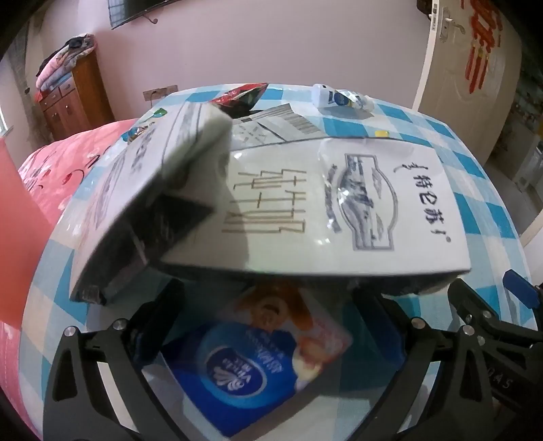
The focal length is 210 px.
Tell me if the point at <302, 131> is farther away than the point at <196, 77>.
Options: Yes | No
No
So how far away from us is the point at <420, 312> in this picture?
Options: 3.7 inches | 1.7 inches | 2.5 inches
3.7 inches
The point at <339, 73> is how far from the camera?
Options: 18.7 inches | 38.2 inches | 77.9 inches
38.2 inches
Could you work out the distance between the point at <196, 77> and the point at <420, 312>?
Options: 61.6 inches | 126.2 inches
61.6 inches
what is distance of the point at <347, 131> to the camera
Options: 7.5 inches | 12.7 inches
7.5 inches
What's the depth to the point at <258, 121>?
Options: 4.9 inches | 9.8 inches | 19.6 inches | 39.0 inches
4.9 inches
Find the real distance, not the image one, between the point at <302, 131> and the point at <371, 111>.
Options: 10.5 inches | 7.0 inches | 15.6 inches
7.0 inches
